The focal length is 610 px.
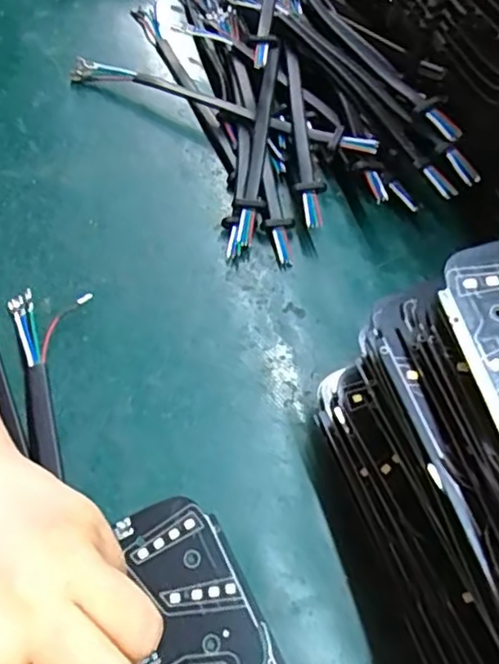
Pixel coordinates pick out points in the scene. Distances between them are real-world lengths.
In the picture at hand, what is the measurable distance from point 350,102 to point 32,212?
204 millimetres

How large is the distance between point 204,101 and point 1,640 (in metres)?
0.312

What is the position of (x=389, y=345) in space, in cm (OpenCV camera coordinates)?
(5.2, 0.4, 23.4)

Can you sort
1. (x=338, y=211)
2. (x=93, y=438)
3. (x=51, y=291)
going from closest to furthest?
(x=93, y=438), (x=51, y=291), (x=338, y=211)

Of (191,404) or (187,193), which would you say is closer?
(191,404)

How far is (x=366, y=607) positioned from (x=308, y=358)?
0.369 feet

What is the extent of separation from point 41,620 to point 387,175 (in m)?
0.282

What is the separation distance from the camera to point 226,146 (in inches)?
14.79

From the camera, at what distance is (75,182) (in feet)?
1.220

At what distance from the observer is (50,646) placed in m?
0.201

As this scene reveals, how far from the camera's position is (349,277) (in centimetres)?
34.8

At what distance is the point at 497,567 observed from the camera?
0.199m

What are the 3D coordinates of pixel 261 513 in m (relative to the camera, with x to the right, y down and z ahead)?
(0.005, 0.079, 0.285)

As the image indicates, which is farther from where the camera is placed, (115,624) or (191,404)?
(191,404)

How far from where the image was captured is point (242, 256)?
0.343 m

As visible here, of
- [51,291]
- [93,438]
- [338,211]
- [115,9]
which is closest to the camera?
[93,438]

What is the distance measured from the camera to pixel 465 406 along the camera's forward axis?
21.0 centimetres

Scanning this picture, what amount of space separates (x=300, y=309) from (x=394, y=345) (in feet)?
0.348

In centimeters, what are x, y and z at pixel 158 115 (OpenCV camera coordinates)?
(-6.2, -14.9, 40.0)

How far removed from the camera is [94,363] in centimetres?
31.3

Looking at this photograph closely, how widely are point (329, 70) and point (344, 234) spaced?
109mm

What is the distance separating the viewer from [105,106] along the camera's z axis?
40.3cm

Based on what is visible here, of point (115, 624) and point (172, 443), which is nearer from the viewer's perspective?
point (115, 624)
